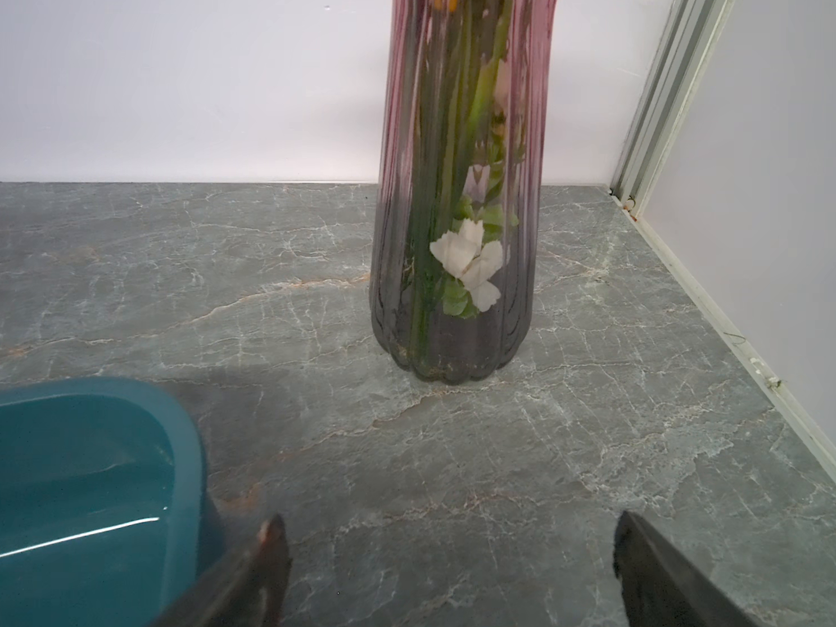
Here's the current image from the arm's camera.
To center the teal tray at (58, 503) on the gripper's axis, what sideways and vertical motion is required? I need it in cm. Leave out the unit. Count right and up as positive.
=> [-15.1, -3.4]
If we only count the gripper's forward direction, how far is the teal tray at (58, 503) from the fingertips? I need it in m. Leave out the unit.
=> 0.037
